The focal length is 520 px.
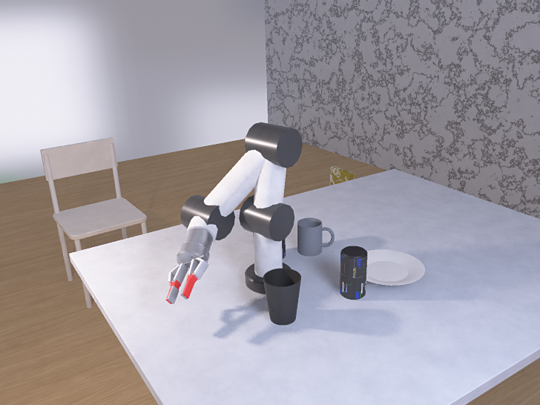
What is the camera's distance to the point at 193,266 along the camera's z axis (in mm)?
1198

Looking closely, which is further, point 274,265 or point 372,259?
point 372,259

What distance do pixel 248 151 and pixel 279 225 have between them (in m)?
0.196

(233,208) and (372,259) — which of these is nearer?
(233,208)

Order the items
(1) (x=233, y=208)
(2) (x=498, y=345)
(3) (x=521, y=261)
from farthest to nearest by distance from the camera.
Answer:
(3) (x=521, y=261), (1) (x=233, y=208), (2) (x=498, y=345)

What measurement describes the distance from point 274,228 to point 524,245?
0.801 metres

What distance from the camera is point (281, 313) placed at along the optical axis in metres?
1.188

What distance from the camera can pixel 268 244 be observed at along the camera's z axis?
1305 millimetres

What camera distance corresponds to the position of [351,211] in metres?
1.819

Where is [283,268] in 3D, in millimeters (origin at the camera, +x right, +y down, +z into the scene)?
(33, 158, 1231)

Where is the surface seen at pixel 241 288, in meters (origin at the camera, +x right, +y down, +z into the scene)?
(-0.075, 0.227, 1.361)

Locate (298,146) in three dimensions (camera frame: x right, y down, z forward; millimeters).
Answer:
(69, -136, 1261)

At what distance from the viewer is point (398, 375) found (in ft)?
3.397

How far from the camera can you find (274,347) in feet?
3.710

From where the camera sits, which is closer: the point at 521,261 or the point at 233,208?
the point at 233,208

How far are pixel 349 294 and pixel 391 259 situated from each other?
243 millimetres

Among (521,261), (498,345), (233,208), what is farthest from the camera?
(521,261)

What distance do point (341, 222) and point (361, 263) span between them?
48.9cm

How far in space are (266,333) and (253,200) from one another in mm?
331

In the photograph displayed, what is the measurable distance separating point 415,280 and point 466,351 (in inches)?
10.83

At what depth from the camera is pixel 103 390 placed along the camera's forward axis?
92.47 inches

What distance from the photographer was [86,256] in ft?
5.118

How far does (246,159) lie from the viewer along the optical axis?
126.3cm
